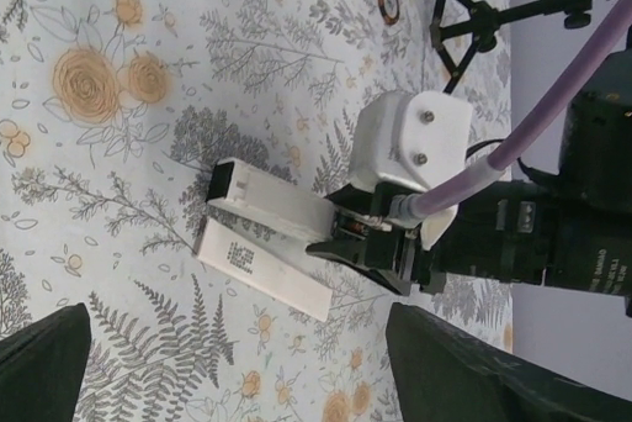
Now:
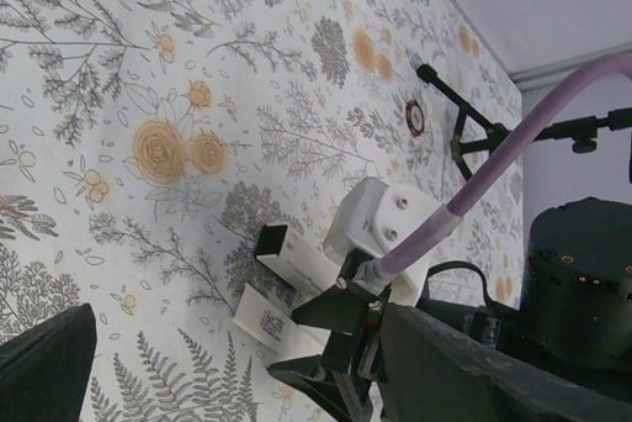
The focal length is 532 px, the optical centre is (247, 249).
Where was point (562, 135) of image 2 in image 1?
[552, 8]
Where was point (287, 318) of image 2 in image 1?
[258, 248]
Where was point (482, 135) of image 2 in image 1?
[464, 15]
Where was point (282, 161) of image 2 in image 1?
[237, 75]
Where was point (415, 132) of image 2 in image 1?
[390, 20]
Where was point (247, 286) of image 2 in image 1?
[209, 221]
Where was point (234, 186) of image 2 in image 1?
[183, 113]
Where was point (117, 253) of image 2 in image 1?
[52, 211]
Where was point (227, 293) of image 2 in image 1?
[186, 233]
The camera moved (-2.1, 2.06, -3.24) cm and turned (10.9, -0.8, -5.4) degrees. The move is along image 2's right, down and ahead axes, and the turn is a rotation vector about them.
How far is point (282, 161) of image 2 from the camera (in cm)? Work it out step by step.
In image 1: (237, 75)
Lens distortion: small
Corrected for the turn = (237, 75) rotated by (-10.9, 0.8, 5.4) degrees = (256, 182)
Disparity in x = 256 - 282 = -26 px
Pixels from centre = 256 - 247 = 9 px
Depth = (focal length * move right - pixels from centre * move ahead) / disparity = (532 * (-2.1) - 9 * (-3.24)) / (-26) = (-1117.2 - (-29.16)) / (-26) = -1088.04 / (-26) = 41.8 cm
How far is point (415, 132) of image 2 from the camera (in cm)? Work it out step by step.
In image 1: (390, 20)
Lens distortion: small
Corrected for the turn = (390, 20) rotated by (-10.9, 0.8, 5.4) degrees = (405, 145)
Disparity in y = 145 - 132 = 13 px
Pixels from centre = 145 - 249 = -104 px
Depth = (focal length * move down - pixels from centre * move ahead) / disparity = (532 * 2.06 - (-104) * (-3.24)) / 13 = (1095.92 - 336.96) / 13 = 758.96 / 13 = 58.4 cm
